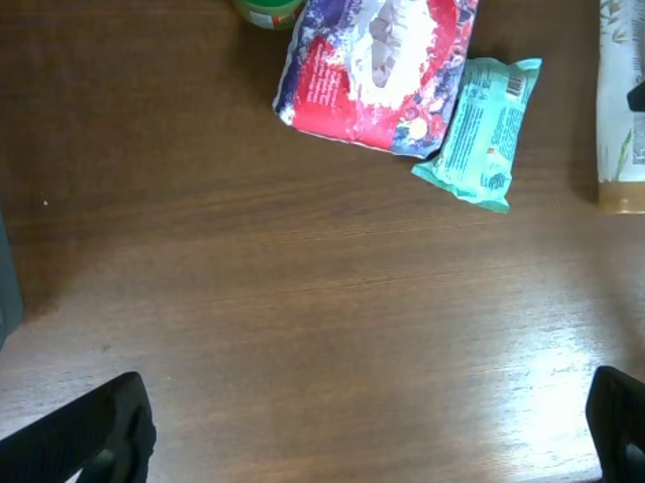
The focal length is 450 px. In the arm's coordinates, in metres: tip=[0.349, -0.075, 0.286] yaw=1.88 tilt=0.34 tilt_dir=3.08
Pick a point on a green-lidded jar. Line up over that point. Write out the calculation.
Green-lidded jar: pixel (283, 8)
Spot straight below the gripper: (327, 228)
Error right in the picture: about -0.032 m
Error up in the picture: about 0.157 m
Picture right, in the arm's axes = (cos(yaw), sin(yaw)) = (cos(1.88), sin(1.88)) = (-0.304, 0.953)
Picture up, in the arm's axes = (-sin(yaw), cos(yaw)) = (-0.953, -0.304)
Move = error right * picture right + error up * picture up = -0.032 * (-0.304, 0.953) + 0.157 * (-0.953, -0.304) = (-0.140, -0.078) m
Target = tip + move = (0.349, -0.075) + (-0.140, -0.078) = (0.209, -0.153) m
Length of the move = sqrt((-0.140)^2 + (-0.078)^2) = 0.160 m
Lined up to begin with (within 0.02 m)? 0.160 >= 0.02, so no
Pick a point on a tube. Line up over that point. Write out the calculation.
Tube: pixel (637, 169)
Spot straight below the gripper: (327, 228)
Error right in the picture: about 0.250 m
Error up in the picture: about 0.054 m
Picture right, in the arm's axes = (cos(yaw), sin(yaw)) = (cos(1.88), sin(1.88)) = (-0.304, 0.953)
Picture up, in the arm's axes = (-sin(yaw), cos(yaw)) = (-0.953, -0.304)
Move = error right * picture right + error up * picture up = 0.250 * (-0.304, 0.953) + 0.054 * (-0.953, -0.304) = (-0.127, 0.222) m
Target = tip + move = (0.349, -0.075) + (-0.127, 0.222) = (0.222, 0.147) m
Length of the move = sqrt((-0.127)^2 + 0.222^2) = 0.256 m
Lined up to begin with (within 0.02 m)? 0.256 >= 0.02, so no
